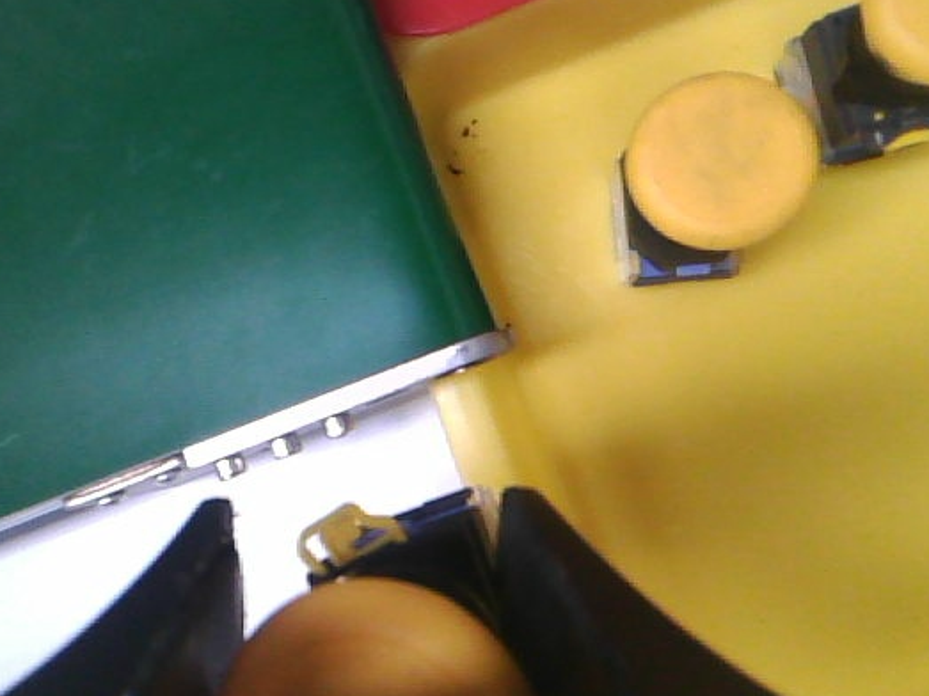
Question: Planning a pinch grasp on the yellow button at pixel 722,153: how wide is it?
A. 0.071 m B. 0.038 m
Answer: B. 0.038 m

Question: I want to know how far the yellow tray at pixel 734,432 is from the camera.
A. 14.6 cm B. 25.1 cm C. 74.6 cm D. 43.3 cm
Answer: B. 25.1 cm

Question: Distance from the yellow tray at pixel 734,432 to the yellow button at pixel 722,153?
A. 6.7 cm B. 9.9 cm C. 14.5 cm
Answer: B. 9.9 cm

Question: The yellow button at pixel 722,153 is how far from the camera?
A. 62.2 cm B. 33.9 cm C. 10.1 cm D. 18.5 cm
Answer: D. 18.5 cm

